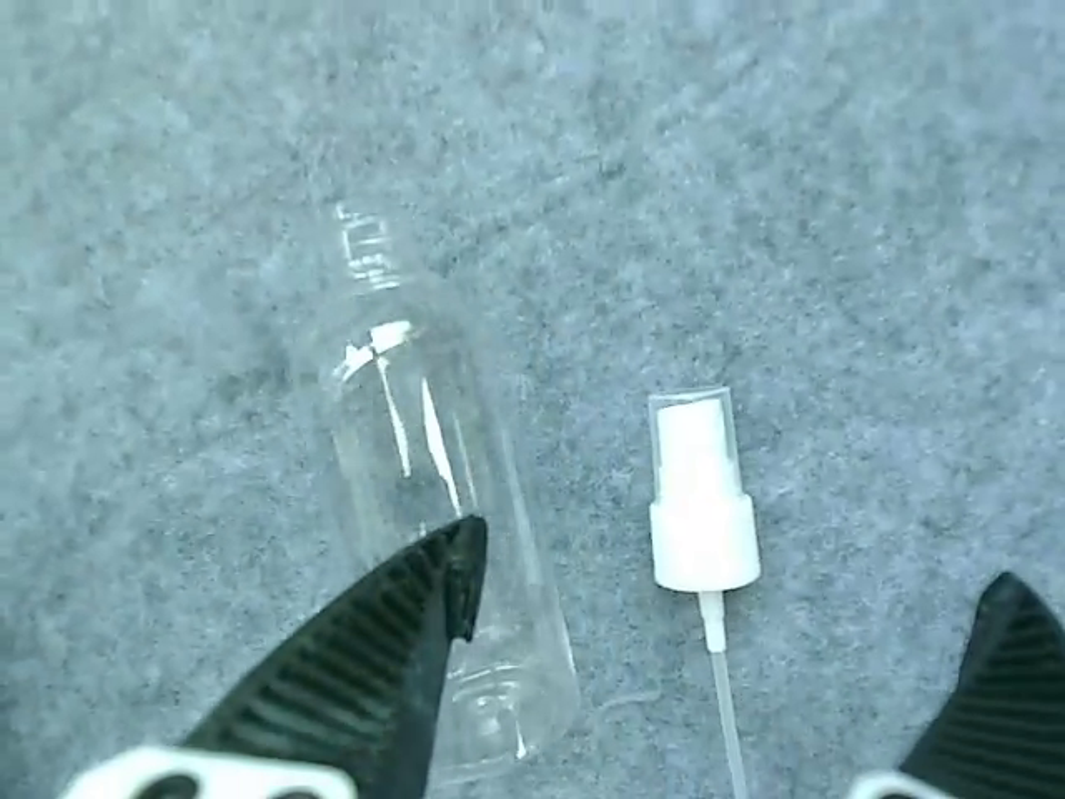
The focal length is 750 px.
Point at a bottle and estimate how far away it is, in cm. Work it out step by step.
Pixel: (393, 348)
Opposite edges: (339, 513), (513, 461)
Size in the image = √((513 - 339)² + (513 - 461)²) = 182 px
Physical size ≈ 4.2 cm
Depth = focal length × physical size / size in the image = 750 × 4.2 / 182 = 17.3 cm
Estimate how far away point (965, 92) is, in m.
0.159
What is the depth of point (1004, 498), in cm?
17.1
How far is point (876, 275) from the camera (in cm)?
16.4
